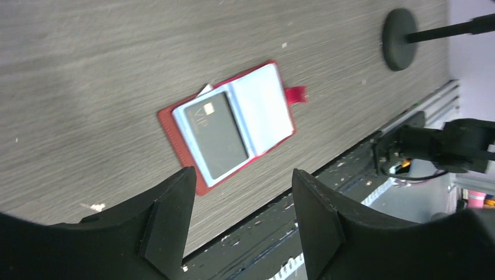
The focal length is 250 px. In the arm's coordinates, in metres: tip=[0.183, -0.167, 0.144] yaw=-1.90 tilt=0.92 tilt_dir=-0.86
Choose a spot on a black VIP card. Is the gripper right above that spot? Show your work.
Black VIP card: pixel (210, 116)
Going straight down, the gripper lands at: (172, 146)
Offset right in the image ≈ 0.038 m
Offset up in the image ≈ 0.030 m
Image right, in the arm's axes = (cos(yaw), sin(yaw)) = (cos(-1.90), sin(-1.90)) = (-0.323, -0.946)
Image up, in the arm's axes = (-sin(yaw), cos(yaw)) = (0.946, -0.323)
Move = offset right × image right + offset up × image up = 0.038 × (-0.323, -0.946) + 0.030 × (0.946, -0.323) = (0.016, -0.046) m
New position = tip + move = (0.183, -0.167) + (0.016, -0.046) = (0.199, -0.213) m
Length of the move = √(0.016² + (-0.046)²) = 0.049 m
Lined up (within 0.02 m)? 0.049 ≥ 0.02, so no
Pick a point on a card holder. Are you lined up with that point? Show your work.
Card holder: pixel (226, 125)
Going straight down, the gripper lands at: (172, 146)
Offset right in the image ≈ 0.059 m
Offset up in the image ≈ 0.019 m
Image right, in the arm's axes = (cos(yaw), sin(yaw)) = (cos(-1.90), sin(-1.90)) = (-0.323, -0.946)
Image up, in the arm's axes = (-sin(yaw), cos(yaw)) = (0.946, -0.323)
Move = offset right × image right + offset up × image up = 0.059 × (-0.323, -0.946) + 0.019 × (0.946, -0.323) = (-0.001, -0.062) m
New position = tip + move = (0.183, -0.167) + (-0.001, -0.062) = (0.182, -0.229) m
Length of the move = √((-0.001)² + (-0.062)²) = 0.062 m
Lined up (within 0.02 m)? 0.062 ≥ 0.02, so no
